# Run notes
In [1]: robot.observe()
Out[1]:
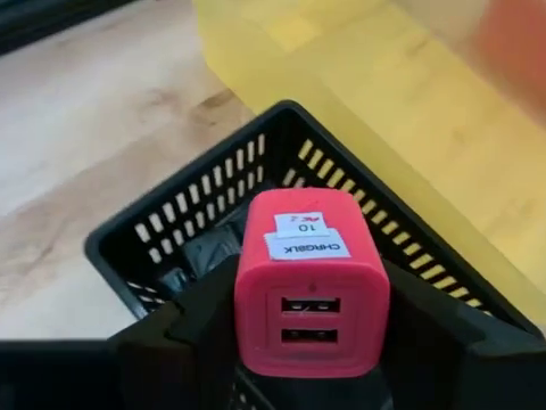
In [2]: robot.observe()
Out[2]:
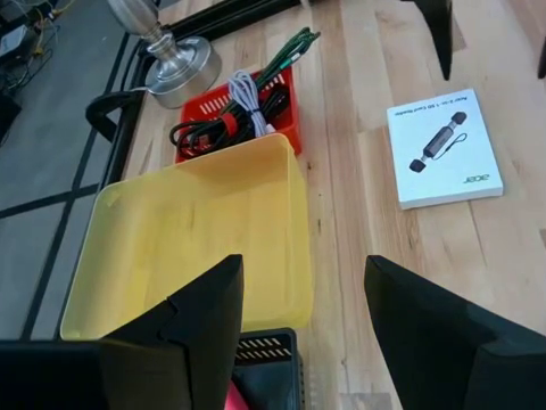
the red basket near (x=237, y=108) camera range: 45 centimetres
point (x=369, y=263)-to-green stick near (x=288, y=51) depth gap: 30 centimetres
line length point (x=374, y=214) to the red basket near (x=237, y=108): 21 centimetres
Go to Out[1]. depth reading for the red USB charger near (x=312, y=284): 8 centimetres
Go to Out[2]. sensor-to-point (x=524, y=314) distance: 27 centimetres
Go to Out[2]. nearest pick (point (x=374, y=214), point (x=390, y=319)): Point (x=390, y=319)
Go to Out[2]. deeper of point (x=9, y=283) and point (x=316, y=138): Point (x=9, y=283)
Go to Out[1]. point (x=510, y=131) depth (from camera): 27 centimetres
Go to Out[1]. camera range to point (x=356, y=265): 8 centimetres
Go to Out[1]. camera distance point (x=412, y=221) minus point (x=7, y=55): -6 centimetres
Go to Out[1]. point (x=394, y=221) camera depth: 17 centimetres
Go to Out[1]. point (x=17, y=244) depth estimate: 18 centimetres
